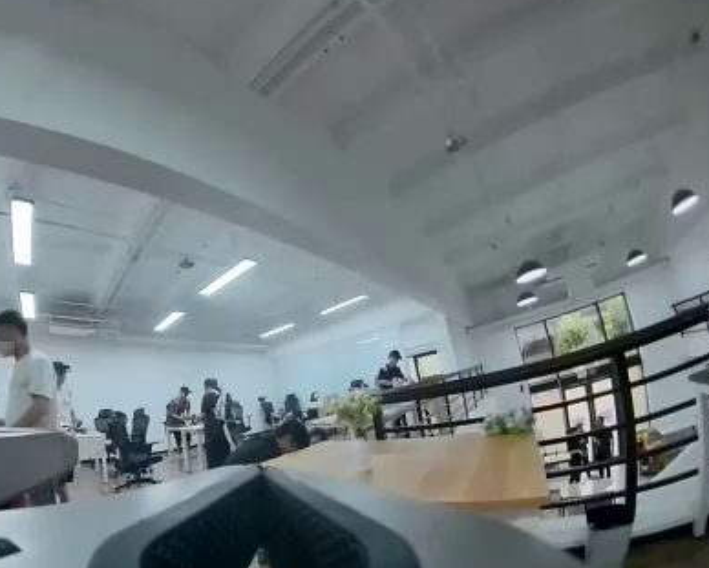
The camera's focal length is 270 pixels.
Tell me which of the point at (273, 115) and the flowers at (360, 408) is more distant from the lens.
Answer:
the point at (273, 115)
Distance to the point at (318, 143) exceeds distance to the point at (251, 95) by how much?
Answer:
approximately 0.66 metres
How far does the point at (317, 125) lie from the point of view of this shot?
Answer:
approximately 2.53 metres
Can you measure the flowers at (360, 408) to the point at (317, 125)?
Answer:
approximately 2.54 metres
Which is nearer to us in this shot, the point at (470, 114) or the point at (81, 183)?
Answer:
the point at (81, 183)
